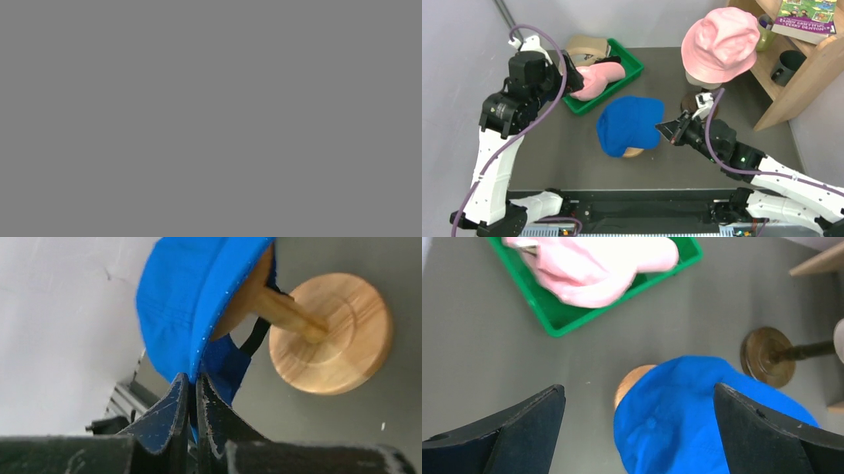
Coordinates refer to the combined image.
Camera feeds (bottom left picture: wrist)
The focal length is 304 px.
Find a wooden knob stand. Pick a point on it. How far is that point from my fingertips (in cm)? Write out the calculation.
Where the fingertips would meet: at (193, 378), depth ≈ 14.9 cm
Wooden knob stand: at (333, 335), depth ≈ 35.5 cm
Ahead = object depth − fingertip depth = 35.5 − 14.9 = 20.6 cm
Right of the fingertips ≈ 15.9 cm
Down from the fingertips ≈ -2.3 cm
Distance = √(ahead² + right² + down²) = √(20.6² + 15.9² + (-2.3)²) = 26.1 cm
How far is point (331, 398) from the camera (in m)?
0.36
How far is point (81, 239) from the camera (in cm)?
69.6
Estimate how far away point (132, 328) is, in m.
0.81
